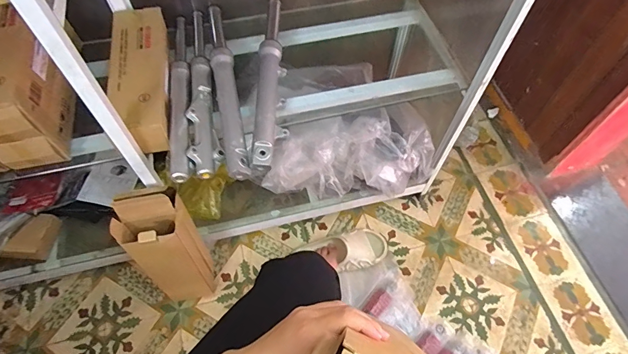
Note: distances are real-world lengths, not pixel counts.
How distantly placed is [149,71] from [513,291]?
43.24 inches

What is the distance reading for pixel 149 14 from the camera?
2.781 feet

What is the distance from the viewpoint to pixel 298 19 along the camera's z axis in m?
1.02

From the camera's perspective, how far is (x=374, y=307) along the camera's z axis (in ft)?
3.40

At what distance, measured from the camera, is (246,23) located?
95.6cm

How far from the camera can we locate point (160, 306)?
3.532 ft

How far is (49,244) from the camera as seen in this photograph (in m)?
1.04

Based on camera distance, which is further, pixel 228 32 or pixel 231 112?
pixel 228 32

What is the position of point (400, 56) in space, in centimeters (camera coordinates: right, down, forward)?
(26.4, -36.9, 118.1)

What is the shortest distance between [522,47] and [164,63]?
1.09 meters

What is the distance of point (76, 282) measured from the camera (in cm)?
110.9

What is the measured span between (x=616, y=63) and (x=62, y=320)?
1.58 meters

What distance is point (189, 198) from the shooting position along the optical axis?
1.08 m

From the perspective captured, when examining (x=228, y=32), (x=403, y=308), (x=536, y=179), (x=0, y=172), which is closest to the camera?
(x=0, y=172)

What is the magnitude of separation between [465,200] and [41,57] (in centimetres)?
117.8

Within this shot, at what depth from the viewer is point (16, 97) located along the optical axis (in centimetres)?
65.5

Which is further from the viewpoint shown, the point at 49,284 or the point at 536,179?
the point at 536,179

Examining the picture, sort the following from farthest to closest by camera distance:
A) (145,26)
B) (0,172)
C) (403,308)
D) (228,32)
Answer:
1. (403,308)
2. (228,32)
3. (145,26)
4. (0,172)

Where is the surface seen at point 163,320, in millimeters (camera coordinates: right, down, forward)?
(-413, 394, 1056)

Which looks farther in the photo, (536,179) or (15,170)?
(536,179)

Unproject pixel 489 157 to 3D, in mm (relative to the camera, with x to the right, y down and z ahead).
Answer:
(610, -66, 1339)

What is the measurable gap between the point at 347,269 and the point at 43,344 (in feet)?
2.76

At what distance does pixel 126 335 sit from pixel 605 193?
1.52m
